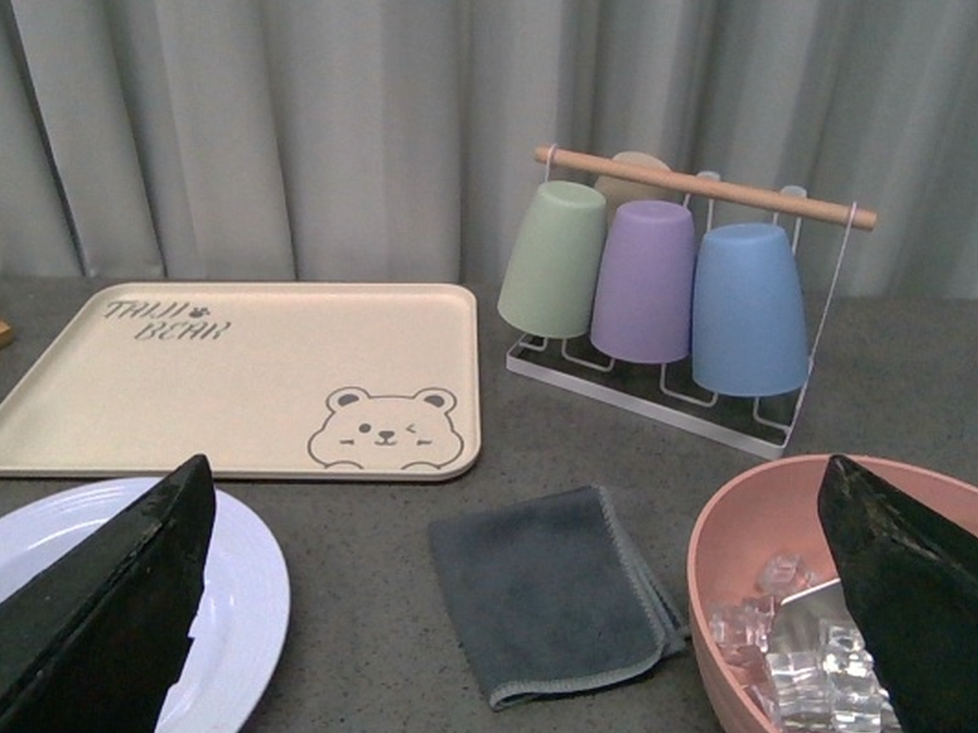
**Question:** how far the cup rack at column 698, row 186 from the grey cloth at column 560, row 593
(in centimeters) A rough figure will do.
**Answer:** Roughly 31 cm in a straight line.

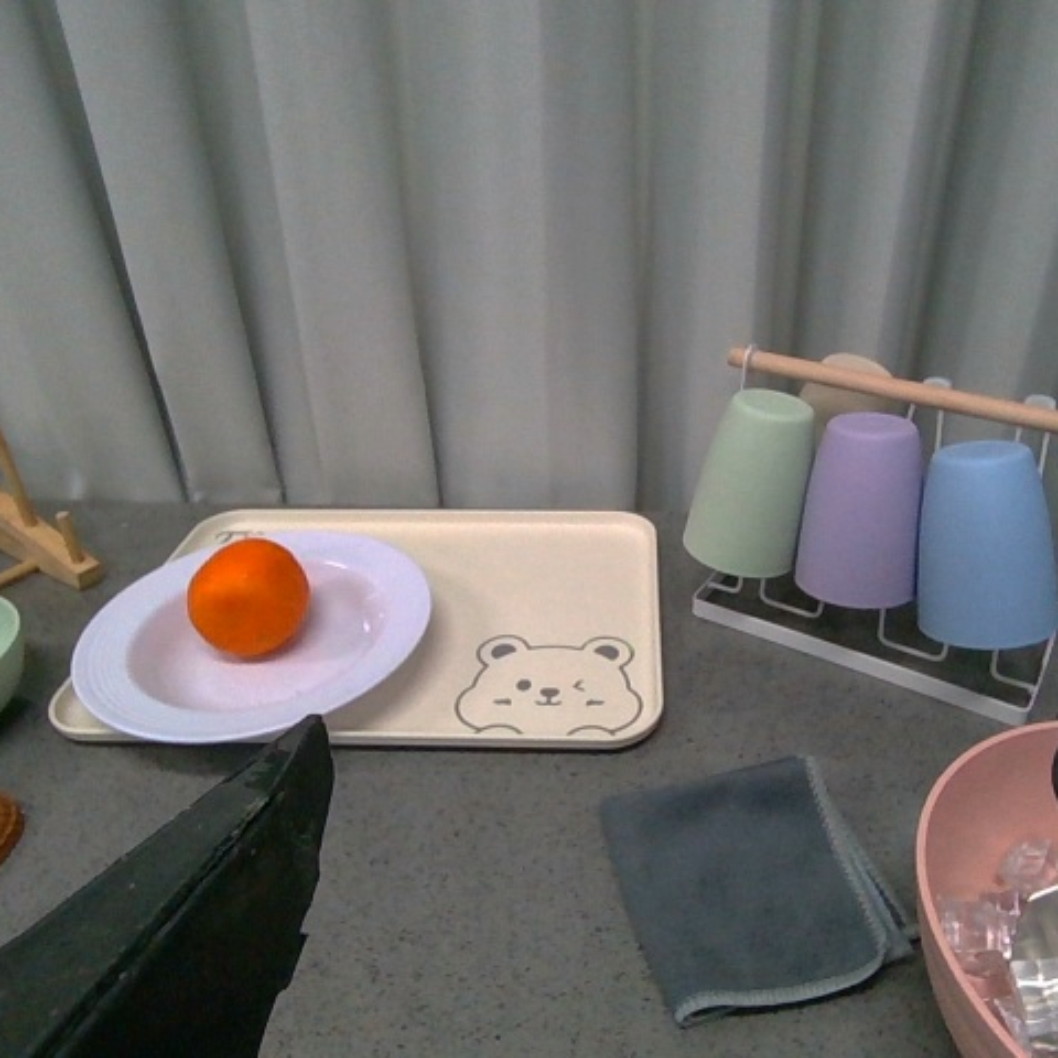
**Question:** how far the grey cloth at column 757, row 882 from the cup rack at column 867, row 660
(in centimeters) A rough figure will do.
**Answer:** Roughly 20 cm in a straight line.

